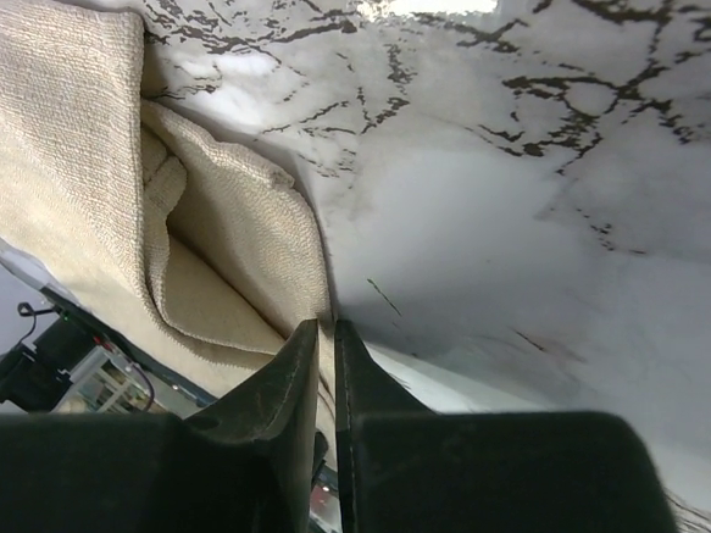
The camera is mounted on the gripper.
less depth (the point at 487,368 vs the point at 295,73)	The point at 295,73.
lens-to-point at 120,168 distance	11.1cm.
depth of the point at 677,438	9.7cm.
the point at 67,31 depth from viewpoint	10.2cm.
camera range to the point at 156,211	12.2cm.
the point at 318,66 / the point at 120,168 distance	6.0cm.
